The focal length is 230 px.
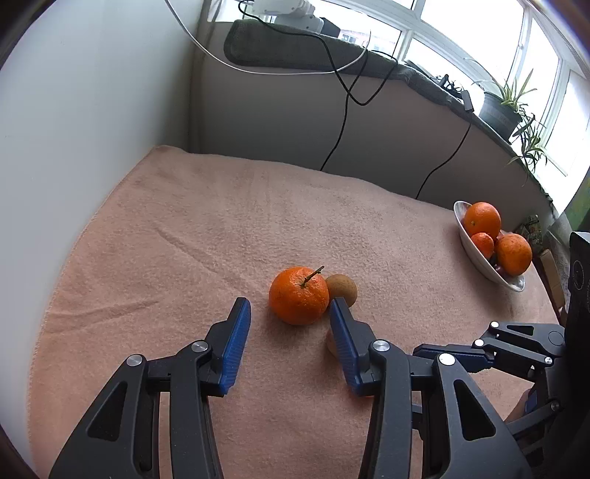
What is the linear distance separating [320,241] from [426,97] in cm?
37.1

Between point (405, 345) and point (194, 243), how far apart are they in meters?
0.179

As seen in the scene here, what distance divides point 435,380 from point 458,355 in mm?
72

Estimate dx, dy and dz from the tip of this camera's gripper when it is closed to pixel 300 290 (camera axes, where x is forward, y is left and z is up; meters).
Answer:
(-0.003, -0.006, 0.009)

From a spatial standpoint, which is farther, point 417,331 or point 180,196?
point 180,196

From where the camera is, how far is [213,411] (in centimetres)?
9.1

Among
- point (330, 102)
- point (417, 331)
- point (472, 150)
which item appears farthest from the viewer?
point (472, 150)

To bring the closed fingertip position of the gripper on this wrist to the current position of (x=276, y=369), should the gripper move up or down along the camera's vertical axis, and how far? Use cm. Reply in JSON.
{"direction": "down", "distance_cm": 3.7}

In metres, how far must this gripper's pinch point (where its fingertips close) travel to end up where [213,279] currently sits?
0.056

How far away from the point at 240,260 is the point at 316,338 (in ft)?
0.251

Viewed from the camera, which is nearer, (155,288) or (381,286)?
(155,288)

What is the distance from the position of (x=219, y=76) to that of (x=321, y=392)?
425 mm

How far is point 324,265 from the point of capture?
7.09 inches

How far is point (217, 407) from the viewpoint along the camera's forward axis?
9.3cm

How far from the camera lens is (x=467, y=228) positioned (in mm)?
262

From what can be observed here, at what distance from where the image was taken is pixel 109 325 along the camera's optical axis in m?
0.102

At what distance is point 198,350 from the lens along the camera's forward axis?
0.240 feet

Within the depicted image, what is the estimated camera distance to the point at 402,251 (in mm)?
213

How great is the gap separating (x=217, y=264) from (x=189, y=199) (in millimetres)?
78

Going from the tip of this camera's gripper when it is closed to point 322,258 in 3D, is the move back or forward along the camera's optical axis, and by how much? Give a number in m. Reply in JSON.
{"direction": "forward", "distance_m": 0.053}

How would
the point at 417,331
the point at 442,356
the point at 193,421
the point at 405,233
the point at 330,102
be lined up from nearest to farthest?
1. the point at 193,421
2. the point at 442,356
3. the point at 417,331
4. the point at 405,233
5. the point at 330,102

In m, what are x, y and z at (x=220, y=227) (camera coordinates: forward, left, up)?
(0.179, 0.058, 0.015)

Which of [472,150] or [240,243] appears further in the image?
[472,150]

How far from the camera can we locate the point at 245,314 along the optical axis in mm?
106

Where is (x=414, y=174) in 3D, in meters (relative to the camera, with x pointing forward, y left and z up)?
(0.424, -0.269, 0.155)

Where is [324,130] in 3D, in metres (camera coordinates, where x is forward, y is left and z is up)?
(0.358, -0.059, 0.201)

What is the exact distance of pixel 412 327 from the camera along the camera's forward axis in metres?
0.156
